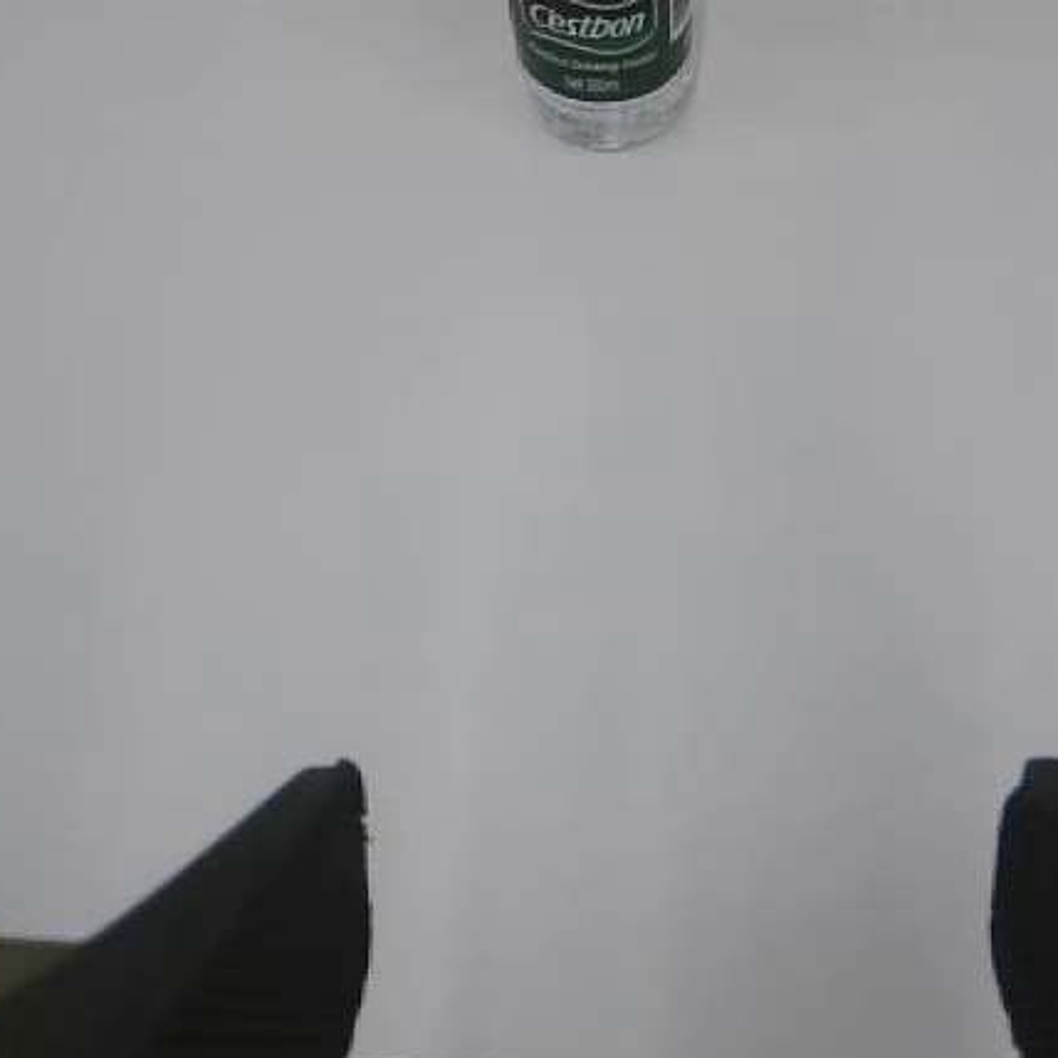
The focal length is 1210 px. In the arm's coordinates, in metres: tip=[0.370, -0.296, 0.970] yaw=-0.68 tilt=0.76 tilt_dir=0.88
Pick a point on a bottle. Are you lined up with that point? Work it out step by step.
Bottle: at (609, 63)
Where the gripper would land if it went straight down: (645, 905)
Gap right in the image ≈ -0.011 m
Gap up in the image ≈ 0.247 m
Image right, in the arm's axes = (cos(yaw), sin(yaw)) = (cos(-0.68), sin(-0.68)) = (0.778, -0.629)
Image up, in the arm's axes = (-sin(yaw), cos(yaw)) = (0.629, 0.778)
Move = gap right × image right + gap up × image up = -0.011 × (0.778, -0.629) + 0.247 × (0.629, 0.778) = (0.147, 0.199) m
New position = tip + move = (0.370, -0.296) + (0.147, 0.199) = (0.517, -0.097) m
Distance to move = √(0.147² + 0.199²) = 0.247 m
Lined up (within 0.02 m)? 0.247 ≥ 0.02, so no
